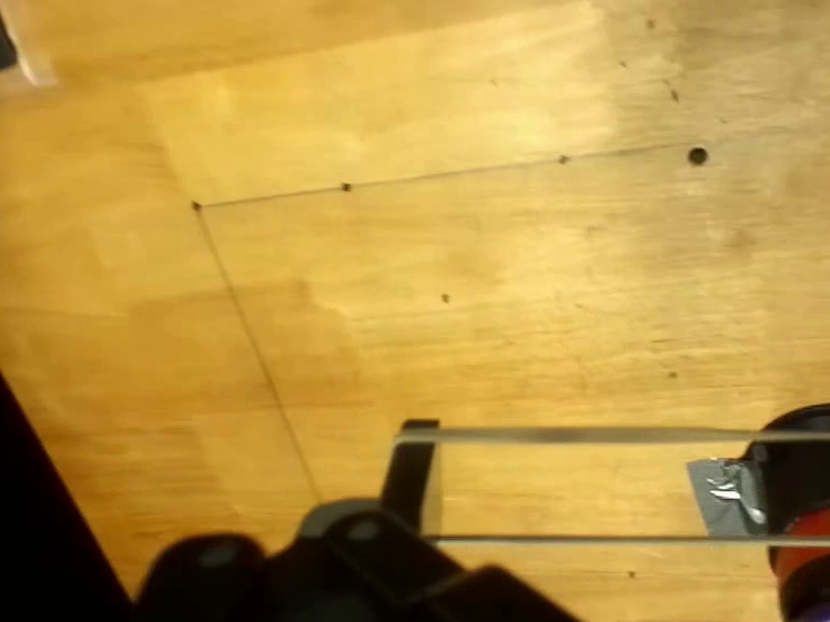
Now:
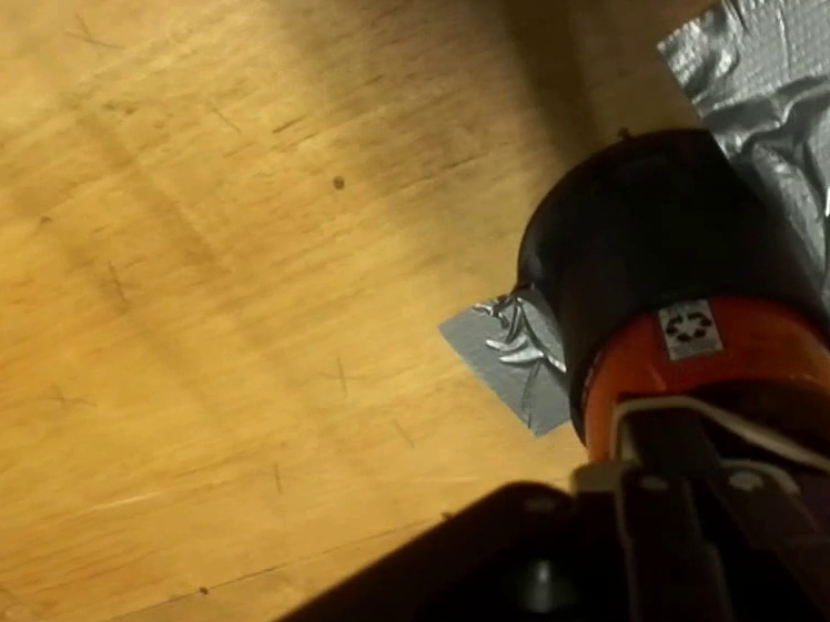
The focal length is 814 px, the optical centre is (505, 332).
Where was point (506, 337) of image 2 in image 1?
[722, 481]
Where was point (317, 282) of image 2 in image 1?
[632, 417]
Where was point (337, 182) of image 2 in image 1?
[672, 374]
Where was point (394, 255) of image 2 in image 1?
[682, 418]
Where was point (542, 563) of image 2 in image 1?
on the gripper
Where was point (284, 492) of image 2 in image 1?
[543, 525]
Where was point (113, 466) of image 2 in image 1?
[453, 476]
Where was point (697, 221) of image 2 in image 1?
out of view
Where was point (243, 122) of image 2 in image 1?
[640, 332]
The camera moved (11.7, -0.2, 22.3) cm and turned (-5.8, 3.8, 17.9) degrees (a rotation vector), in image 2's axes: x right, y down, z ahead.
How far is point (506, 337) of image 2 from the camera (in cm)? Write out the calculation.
Match in image 1: (722, 481)
Lens distortion: small
With the camera's turn undone = (722, 481) rotated by (5.8, -3.8, -17.9) degrees = (686, 333)
Shift in x = 686 − 506 = 180 px
Pixels from centre = 686 − 505 = 181 px
Depth = (focal length × move right − pixels from centre × move ahead) / shift = (814 × 11.7 − 181 × 22.3) / 180 = (9523.8 − 4036.3) / 180 = 5487.5 / 180 = 30.5 cm
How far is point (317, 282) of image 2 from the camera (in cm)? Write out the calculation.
Match in image 1: (632, 417)
Lens distortion: small
With the camera's turn undone = (632, 417) rotated by (5.8, -3.8, -17.9) degrees = (585, 301)
Shift in x = 585 − 317 = 268 px
Pixels from centre = 585 − 505 = 80 px
Depth = (focal length × move right − pixels from centre × move ahead) / shift = (814 × 11.7 − 80 × 22.3) / 268 = (9523.8 − 1784) / 268 = 7739.8 / 268 = 28.9 cm
